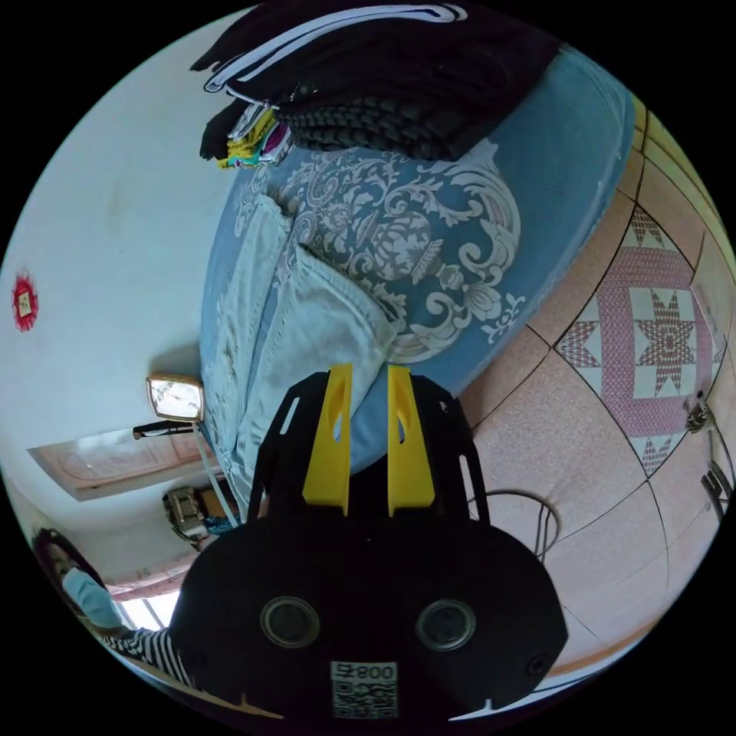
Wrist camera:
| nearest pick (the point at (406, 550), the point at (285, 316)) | point at (406, 550) |
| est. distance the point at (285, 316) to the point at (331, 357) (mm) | 138 |
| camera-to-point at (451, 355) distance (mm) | 205 |
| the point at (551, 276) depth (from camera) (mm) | 139 |
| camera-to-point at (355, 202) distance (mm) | 228 |
